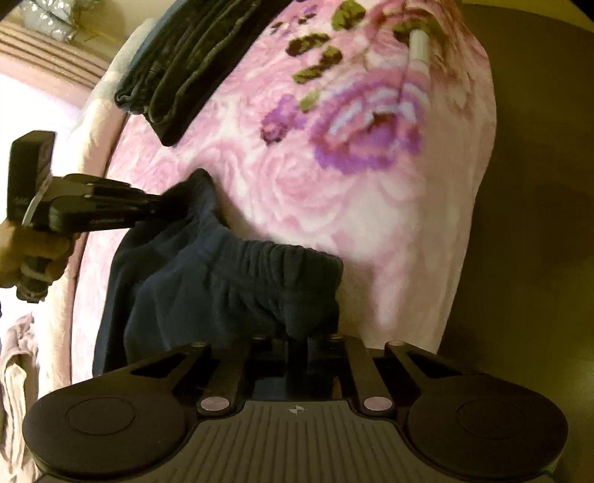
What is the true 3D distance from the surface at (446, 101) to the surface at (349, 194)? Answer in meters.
Around 0.159 m.
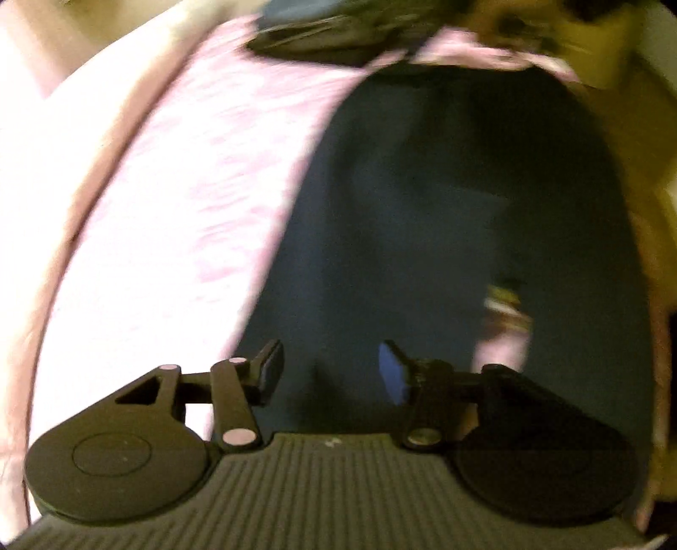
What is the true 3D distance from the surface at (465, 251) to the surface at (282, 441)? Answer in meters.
Around 0.194 m.
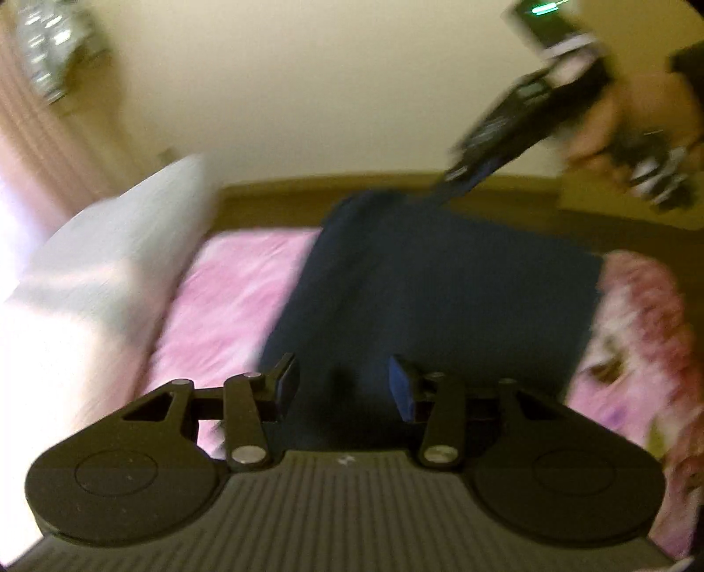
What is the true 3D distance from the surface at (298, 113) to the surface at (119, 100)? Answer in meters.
Around 0.950 m.
